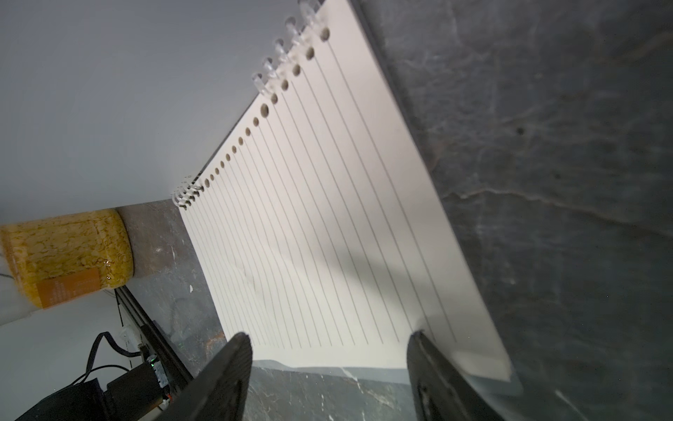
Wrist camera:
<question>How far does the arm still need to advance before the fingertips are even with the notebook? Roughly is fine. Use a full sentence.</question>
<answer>Measured along the approach axis, the fingertips are short of the notebook by 3cm.</answer>
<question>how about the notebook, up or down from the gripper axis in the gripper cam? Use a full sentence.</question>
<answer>For pointing at the notebook, the required shift in the wrist image is up.</answer>
